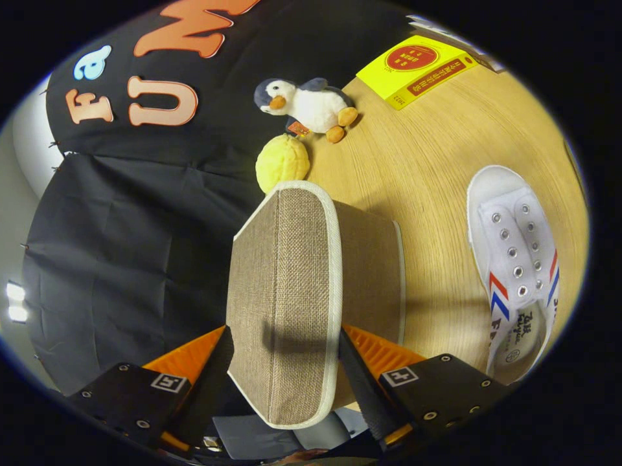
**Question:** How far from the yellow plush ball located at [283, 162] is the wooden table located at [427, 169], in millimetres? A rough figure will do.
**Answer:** 313 mm

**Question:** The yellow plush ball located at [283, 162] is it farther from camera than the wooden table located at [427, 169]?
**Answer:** yes

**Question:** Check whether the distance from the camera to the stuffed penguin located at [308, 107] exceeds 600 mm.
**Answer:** no

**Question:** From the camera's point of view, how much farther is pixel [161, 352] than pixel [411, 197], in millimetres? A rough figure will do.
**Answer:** 349 mm

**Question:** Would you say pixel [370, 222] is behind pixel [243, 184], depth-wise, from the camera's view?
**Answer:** no

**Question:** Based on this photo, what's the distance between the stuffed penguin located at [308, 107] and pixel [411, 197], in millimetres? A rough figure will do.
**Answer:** 285 mm

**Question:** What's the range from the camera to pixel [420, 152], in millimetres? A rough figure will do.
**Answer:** 262 mm

